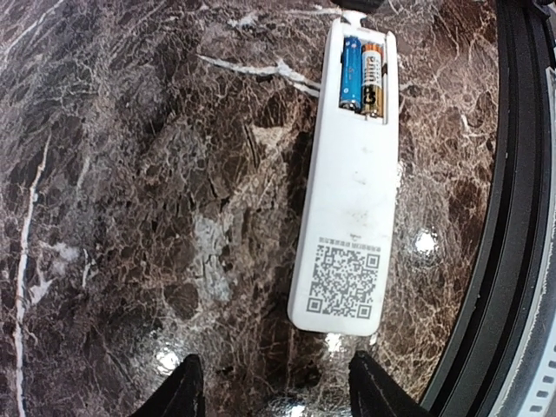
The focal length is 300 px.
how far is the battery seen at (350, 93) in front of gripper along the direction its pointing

~70 mm

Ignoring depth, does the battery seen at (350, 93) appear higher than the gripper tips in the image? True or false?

True

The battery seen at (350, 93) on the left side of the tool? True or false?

False

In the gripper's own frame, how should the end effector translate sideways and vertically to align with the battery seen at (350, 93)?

33 mm to the right, 84 mm up

